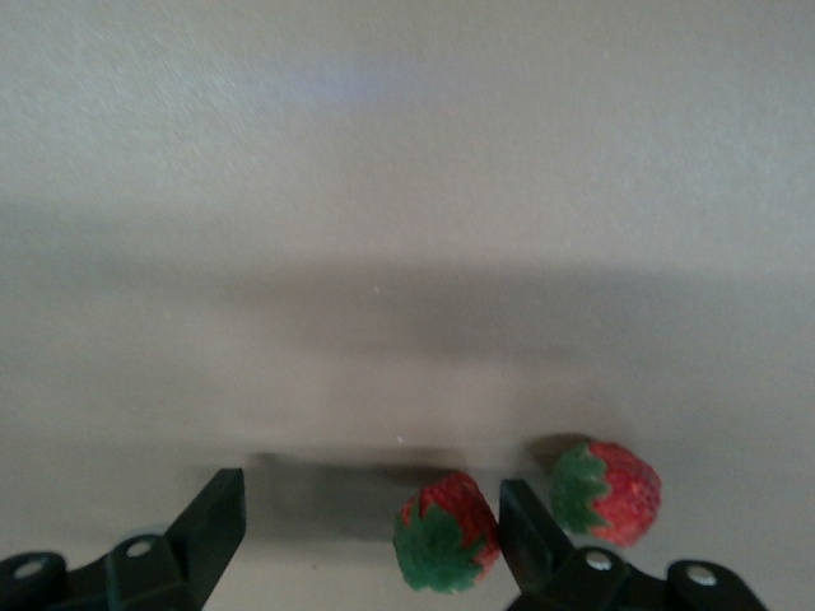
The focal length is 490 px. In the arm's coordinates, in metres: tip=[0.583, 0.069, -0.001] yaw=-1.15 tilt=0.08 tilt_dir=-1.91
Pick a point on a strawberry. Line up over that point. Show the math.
Strawberry: pixel (445, 530)
Spot straight below the gripper: (378, 483)
Offset right in the image ≈ 0.019 m
Offset up in the image ≈ 0.000 m
Image right, in the arm's axes = (cos(yaw), sin(yaw)) = (cos(-1.15), sin(-1.15)) = (0.408, -0.913)
Image up, in the arm's axes = (-sin(yaw), cos(yaw)) = (0.913, 0.408)
Move = offset right × image right + offset up × image up = 0.019 × (0.408, -0.913) + 0.000 × (0.913, 0.408) = (0.008, -0.017) m
New position = tip + move = (0.583, 0.069) + (0.008, -0.017) = (0.591, 0.052) m
Length of the move = √(0.008² + (-0.017)²) = 0.019 m
Lined up before the move (within 0.02 m)? 0.019 < 0.02, so yes
